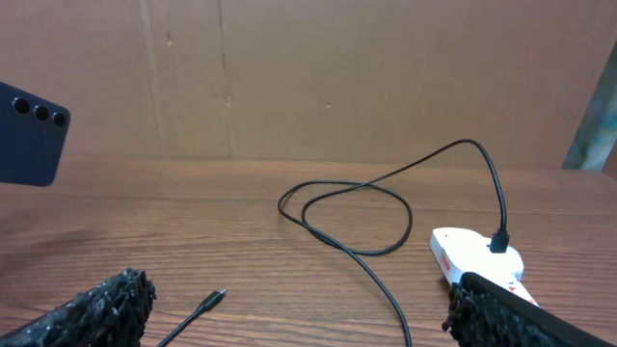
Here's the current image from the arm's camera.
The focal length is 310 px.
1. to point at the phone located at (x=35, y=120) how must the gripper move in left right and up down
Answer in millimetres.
left 229 mm, up 2 mm
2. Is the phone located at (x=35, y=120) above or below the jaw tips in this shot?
above
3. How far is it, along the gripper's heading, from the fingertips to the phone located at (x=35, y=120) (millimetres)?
~181 mm
